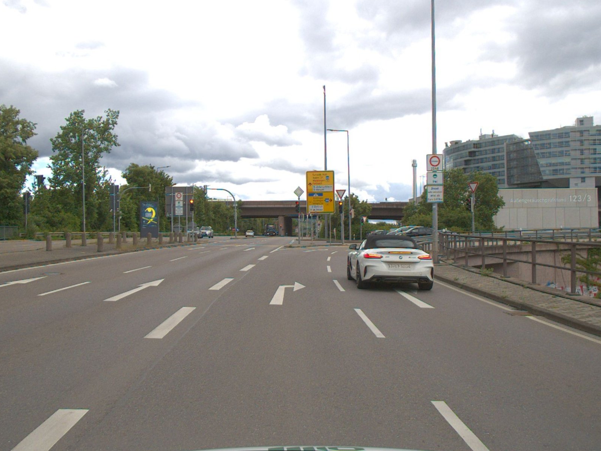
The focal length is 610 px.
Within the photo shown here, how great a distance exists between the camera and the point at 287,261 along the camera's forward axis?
2549 cm

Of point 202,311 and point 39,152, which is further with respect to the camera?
point 39,152

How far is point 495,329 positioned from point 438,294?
491cm

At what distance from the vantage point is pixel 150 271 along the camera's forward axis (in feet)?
63.3

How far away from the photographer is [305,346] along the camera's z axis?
7.78m

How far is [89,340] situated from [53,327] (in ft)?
4.17

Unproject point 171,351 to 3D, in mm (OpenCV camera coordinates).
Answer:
(-1521, 1418, 7133)

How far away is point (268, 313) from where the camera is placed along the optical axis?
34.9 ft

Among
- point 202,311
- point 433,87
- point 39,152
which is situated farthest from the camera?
point 39,152

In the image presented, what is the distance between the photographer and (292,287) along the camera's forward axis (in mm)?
15096

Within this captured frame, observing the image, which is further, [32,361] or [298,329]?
[298,329]

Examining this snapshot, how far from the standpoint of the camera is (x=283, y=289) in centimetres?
1459

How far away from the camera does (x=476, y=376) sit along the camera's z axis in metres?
6.35

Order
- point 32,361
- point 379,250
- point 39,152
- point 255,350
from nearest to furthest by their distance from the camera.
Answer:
point 32,361, point 255,350, point 379,250, point 39,152

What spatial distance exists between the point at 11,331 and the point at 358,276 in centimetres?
902

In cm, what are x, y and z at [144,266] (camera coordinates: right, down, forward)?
(-554, 139, 2136)

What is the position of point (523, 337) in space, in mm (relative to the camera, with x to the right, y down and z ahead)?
(3209, 1537, 8819)

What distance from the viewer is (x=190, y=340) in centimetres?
803

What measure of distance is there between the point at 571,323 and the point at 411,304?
3.16 meters

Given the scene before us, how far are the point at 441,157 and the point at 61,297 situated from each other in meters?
14.7

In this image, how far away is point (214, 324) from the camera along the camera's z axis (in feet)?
30.3

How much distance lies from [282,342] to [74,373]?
8.94ft

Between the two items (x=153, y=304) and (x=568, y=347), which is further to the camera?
(x=153, y=304)
